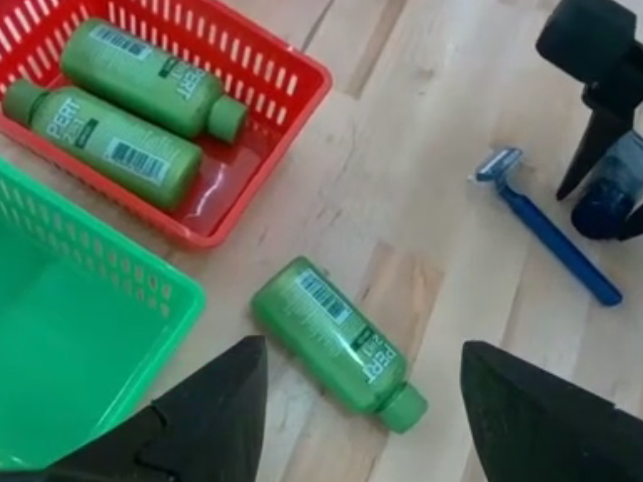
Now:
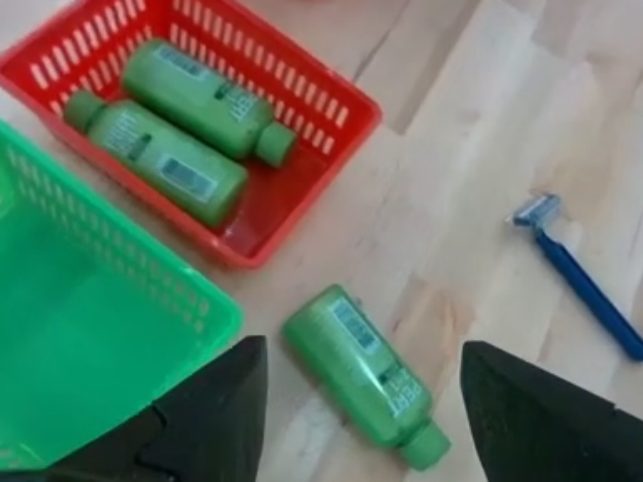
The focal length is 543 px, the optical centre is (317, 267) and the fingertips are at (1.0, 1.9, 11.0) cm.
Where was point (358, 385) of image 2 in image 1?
[332, 355]
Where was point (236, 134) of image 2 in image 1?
[185, 112]
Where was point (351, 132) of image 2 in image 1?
[302, 101]
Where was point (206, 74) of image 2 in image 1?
[148, 52]
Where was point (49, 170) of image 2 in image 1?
out of view
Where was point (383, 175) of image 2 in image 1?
[340, 142]
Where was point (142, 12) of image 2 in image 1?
out of view
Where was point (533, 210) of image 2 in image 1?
[495, 165]
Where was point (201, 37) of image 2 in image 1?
[140, 14]
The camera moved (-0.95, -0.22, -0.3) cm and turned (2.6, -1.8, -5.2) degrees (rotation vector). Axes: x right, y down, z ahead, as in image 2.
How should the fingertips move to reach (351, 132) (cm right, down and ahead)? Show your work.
Match in image 1: (302, 101)
Lens distortion: small
With the camera's turn undone = (302, 101) rotated by (-2.6, 1.8, 5.2) degrees = (333, 128)
Disparity in x = 333 - 351 = -18 px
Pixels from centre = 333 - 317 = 16 px
Depth = (focal length * move right - pixels from centre * move ahead) / disparity = (543 * (-0.95) - 16 * (-0.3)) / (-18) = (-515.85 - (-4.8)) / (-18) = -511.05 / (-18) = 28.4 cm
Right of the camera = (x - centre x) * depth / focal length = (351 - 317) * 28.4 / 543 = 1.8 cm
Down from the camera = (y - centre y) * depth / focal length = (132 - 267) * 28.4 / 543 = -7.1 cm
Offset = (right, down, depth) - fingertips = (1.8, -7.1, 28.4) - (1.0, 1.9, 11.0) = (0.8, -9.0, 17.4) cm
Between the fingers? no
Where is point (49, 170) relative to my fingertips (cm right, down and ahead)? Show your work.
Match in image 1: out of view, so can't triangulate
Depth ≈ 22.5 cm
Right of the camera = (x - centre x) * depth / focal length = (49 - 317) * 22.5 / 543 = -11.1 cm
Down from the camera = (y - centre y) * depth / focal length = (170 - 267) * 22.5 / 543 = -4.0 cm
Offset = (right, down, depth) - fingertips = (-11.1, -4.0, 22.5) - (1.0, 1.9, 11.0) = (-12.1, -5.9, 11.5) cm
Between the fingers? no
